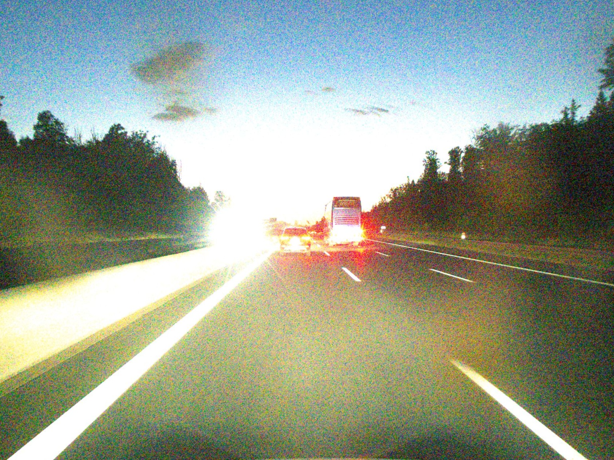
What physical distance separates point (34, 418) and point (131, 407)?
0.77m

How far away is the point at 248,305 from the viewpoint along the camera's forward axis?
12.2m

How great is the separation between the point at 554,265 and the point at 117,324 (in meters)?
21.5

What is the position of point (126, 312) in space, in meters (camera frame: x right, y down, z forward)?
(-3.06, 1.34, 10.69)

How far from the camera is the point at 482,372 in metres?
6.80

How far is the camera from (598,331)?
958 centimetres

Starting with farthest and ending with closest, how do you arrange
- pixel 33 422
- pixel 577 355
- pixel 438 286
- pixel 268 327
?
pixel 438 286, pixel 268 327, pixel 577 355, pixel 33 422

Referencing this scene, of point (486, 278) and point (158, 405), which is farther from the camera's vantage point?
point (486, 278)

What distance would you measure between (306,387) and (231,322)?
4.14 metres

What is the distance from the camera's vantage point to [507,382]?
6.30 m

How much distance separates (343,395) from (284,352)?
6.92ft

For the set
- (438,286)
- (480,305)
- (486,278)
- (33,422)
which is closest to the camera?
(33,422)

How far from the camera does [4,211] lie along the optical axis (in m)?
60.4

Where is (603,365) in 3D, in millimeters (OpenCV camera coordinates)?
(3393, 1484, 7204)

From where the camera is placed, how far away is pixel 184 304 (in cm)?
1239

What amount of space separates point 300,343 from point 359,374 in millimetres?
1983

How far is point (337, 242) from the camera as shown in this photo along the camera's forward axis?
5233 cm

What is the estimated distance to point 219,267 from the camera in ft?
77.8

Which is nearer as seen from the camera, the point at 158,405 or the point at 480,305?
the point at 158,405

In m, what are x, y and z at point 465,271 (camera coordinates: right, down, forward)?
(5.87, 1.46, 23.36)

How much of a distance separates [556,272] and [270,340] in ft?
55.2

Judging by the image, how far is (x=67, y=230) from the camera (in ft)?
220

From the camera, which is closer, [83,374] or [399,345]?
[83,374]
